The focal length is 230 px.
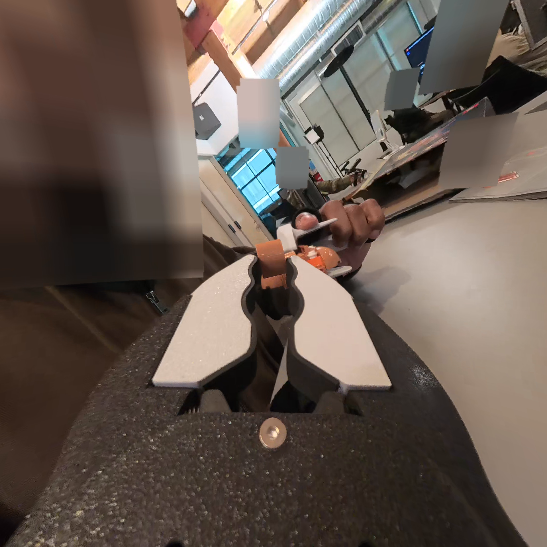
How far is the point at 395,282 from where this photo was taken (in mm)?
310

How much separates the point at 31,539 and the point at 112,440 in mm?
15

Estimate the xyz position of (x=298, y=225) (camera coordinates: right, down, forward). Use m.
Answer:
(0.024, -0.045, 0.215)

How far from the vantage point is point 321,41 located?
4041mm

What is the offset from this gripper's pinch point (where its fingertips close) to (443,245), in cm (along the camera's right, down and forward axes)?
(23.0, -2.9, 16.6)

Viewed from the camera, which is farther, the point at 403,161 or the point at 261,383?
the point at 403,161

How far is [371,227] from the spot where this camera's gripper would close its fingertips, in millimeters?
154

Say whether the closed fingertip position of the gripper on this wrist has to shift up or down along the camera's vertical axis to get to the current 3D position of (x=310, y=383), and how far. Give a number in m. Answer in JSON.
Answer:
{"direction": "down", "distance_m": 0.042}

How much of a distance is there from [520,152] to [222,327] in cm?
56.1

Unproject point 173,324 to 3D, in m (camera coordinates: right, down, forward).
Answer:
(-0.036, 0.018, 0.081)

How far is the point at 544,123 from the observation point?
1.361ft

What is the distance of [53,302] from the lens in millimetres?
201

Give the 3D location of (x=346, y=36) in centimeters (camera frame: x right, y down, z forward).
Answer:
(134.0, -437.2, 424.0)

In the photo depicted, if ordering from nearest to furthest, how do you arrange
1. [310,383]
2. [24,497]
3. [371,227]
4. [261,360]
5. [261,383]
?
[310,383] < [24,497] < [371,227] < [261,383] < [261,360]

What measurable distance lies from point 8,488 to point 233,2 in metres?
4.561

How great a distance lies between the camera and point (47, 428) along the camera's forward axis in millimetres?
153

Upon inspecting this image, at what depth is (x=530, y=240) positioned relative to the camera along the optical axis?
226mm

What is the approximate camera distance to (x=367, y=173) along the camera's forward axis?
2.160 m

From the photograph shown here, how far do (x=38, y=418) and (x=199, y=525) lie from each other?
0.629ft

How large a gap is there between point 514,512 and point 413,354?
4.54 inches

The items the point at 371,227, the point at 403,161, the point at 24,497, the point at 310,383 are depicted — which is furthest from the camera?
the point at 403,161

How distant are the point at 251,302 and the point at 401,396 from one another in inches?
2.49

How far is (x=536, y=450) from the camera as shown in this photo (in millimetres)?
118

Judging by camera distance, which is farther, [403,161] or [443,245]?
[403,161]

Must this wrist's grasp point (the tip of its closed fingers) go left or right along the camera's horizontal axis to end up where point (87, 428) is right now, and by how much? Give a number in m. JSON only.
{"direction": "left", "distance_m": 0.043}

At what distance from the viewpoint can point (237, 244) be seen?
359.1 centimetres

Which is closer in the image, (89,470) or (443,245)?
(89,470)
